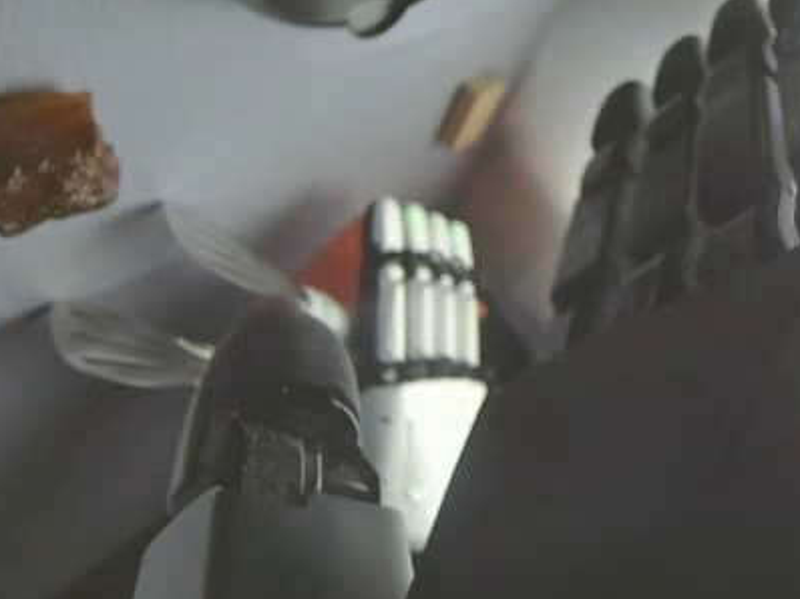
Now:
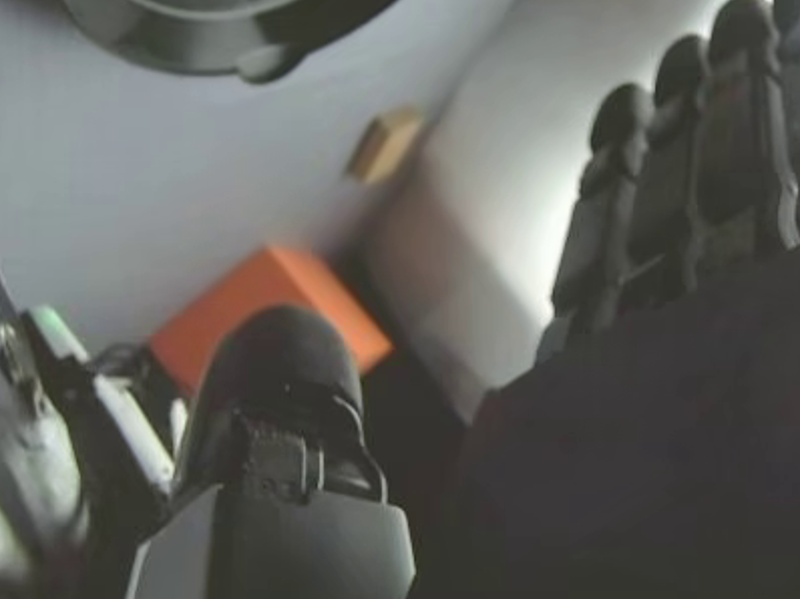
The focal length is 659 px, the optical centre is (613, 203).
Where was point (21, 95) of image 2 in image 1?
[157, 51]
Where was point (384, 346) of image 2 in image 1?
[482, 311]
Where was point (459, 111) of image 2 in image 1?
[539, 74]
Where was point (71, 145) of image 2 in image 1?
[200, 104]
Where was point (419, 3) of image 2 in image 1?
out of view
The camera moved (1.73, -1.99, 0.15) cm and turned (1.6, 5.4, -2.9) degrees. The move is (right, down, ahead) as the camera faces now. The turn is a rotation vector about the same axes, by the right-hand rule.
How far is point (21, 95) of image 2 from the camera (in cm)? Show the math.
Same point in image 1: (157, 51)
Lens distortion: small
Without the rotation = (157, 51) rotated by (-1.6, -5.4, 2.9) degrees = (71, 34)
Shift in y = 34 - 95 = -61 px
Pixels from centre = 34 - 203 = -169 px
Depth = (focal length · move down - pixels from centre · move ahead) / shift = (659 · (-1.99) - (-169) · 0.15) / (-61) = (-1311.41 - (-25.35)) / (-61) = -1286.06 / (-61) = 21.1 cm
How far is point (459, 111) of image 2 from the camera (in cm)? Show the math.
Same point in image 1: (539, 74)
Lens distortion: small
Without the rotation = (539, 74) rotated by (-1.6, -5.4, 2.9) degrees = (482, 86)
Shift in y = 86 - 111 = -25 px
Pixels from centre = 86 - 203 = -117 px
Depth = (focal length · move down - pixels from centre · move ahead) / shift = (659 · (-1.99) - (-117) · 0.15) / (-25) = (-1311.41 - (-17.55)) / (-25) = -1293.86 / (-25) = 51.8 cm
